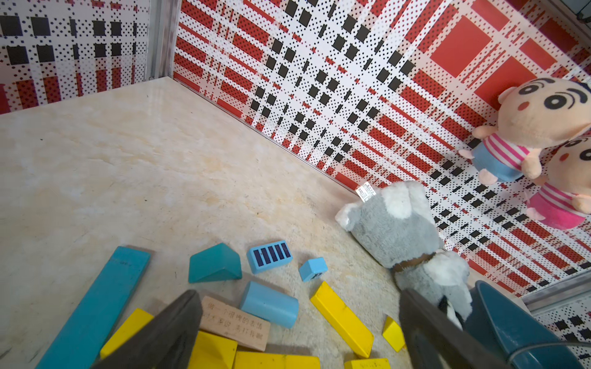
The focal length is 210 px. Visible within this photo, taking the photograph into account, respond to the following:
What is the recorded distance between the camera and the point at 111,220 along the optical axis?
0.225 metres

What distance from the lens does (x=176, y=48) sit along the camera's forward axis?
18.59 inches

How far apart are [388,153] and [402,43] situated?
0.225 metres

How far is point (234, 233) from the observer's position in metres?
0.288

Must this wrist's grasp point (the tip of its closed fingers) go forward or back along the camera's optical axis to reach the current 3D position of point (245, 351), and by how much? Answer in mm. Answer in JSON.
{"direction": "forward", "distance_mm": 110}

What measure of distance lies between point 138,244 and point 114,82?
0.377 meters

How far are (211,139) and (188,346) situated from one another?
365mm

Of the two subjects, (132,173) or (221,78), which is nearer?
(132,173)

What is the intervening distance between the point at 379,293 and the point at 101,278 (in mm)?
363

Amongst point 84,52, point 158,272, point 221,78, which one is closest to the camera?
point 158,272

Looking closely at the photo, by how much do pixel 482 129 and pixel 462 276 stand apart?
0.936 ft

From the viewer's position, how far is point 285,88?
48.8 cm

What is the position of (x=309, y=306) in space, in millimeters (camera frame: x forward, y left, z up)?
(273, -15, -152)

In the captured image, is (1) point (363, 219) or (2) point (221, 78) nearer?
(1) point (363, 219)

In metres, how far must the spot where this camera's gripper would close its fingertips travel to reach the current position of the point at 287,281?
0.200

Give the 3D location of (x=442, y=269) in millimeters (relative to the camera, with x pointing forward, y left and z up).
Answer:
(321, -223, -127)

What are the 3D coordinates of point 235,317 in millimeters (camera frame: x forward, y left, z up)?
(209, 64, -128)

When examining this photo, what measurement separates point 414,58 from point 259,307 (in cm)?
48.4

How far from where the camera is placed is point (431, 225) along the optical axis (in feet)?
1.190

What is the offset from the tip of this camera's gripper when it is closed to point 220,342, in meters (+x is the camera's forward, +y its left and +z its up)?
(0.094, 0.072, -0.086)

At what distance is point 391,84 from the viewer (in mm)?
444

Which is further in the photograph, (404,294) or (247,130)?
(247,130)

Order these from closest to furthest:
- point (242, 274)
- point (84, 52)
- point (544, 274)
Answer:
1. point (242, 274)
2. point (84, 52)
3. point (544, 274)

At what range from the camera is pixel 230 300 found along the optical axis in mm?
230

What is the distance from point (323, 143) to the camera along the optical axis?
1.797 ft

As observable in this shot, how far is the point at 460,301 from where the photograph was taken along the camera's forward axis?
0.304 meters

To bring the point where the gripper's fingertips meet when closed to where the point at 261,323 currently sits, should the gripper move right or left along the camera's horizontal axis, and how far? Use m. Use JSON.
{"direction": "left", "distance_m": 0.039}
